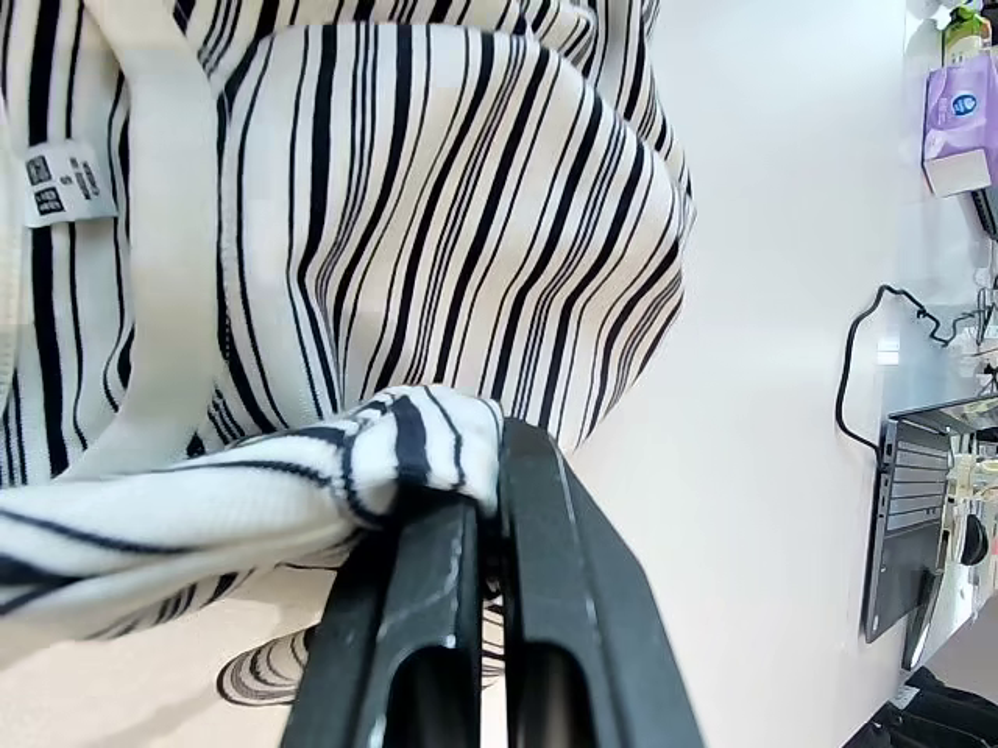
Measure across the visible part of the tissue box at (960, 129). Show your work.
True size ~ 15.6 cm
Opposite edges: (960, 66), (960, 190)
Size in pixels = 190 - 66 = 124 px
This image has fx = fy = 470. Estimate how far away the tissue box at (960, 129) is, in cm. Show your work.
Distance = focal length * true size / size in pixels = 470 * 15.6 / 124 = 59.1 cm
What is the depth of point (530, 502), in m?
0.07
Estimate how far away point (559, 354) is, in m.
0.15
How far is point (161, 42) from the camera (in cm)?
11.1
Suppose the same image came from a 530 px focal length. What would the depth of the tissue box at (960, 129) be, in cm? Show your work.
Distance = focal length * true size / size in pixels = 530 * 15.6 / 124 = 66.7 cm
